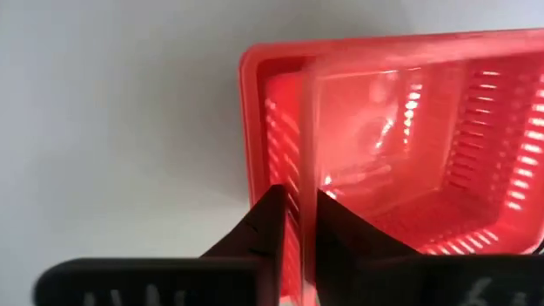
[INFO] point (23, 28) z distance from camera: 129 mm.
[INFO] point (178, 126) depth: 164 mm.
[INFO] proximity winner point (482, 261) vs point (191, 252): Point (482, 261).
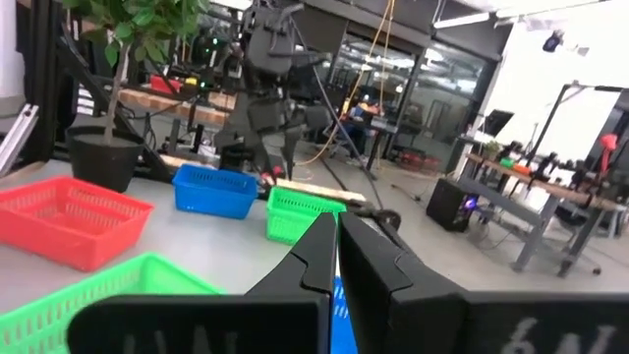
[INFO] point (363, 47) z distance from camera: 4090 mm.
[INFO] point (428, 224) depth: 3604 mm.
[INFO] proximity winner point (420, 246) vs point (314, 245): Point (314, 245).
